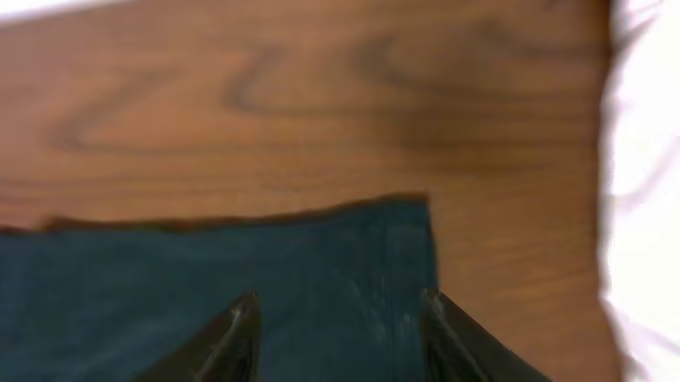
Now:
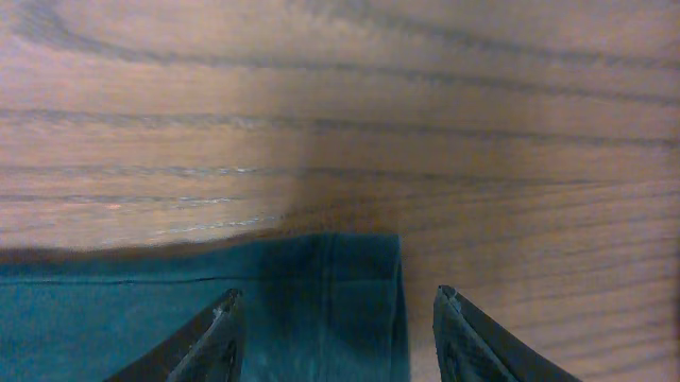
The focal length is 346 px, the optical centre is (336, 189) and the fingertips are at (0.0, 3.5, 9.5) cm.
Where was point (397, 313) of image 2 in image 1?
[428, 242]
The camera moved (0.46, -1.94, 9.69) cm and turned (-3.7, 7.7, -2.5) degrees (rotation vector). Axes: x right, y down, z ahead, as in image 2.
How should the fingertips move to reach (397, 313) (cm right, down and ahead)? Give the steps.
Match in image 1: (428, 242)
Lens distortion: small
Corrected for the turn = (428, 242) rotated by (3.7, -7.7, 2.5) degrees = (377, 221)
Shift in y = 221 − 313 = -92 px
Pixels from centre = 221 − 189 = 32 px
Depth = (focal length × move down − pixels from centre × move ahead) / shift = (346 × (-1.94) − 32 × 9.69) / (-92) = (-671.24 − 310.08) / (-92) = -981.32 / (-92) = 10.7 cm
Right of the camera = (x − centre x) × depth / focal length = (397 − 336) × 10.7 / 346 = 1.9 cm
Down from the camera = (y − centre y) × depth / focal length = (313 − 189) × 10.7 / 346 = 3.8 cm
Offset = (right, down, depth) − fingertips = (1.9, 3.8, 10.7) − (0.0, 3.5, 9.5) = (1.9, 0.3, 1.2) cm
Between the fingers? maybe
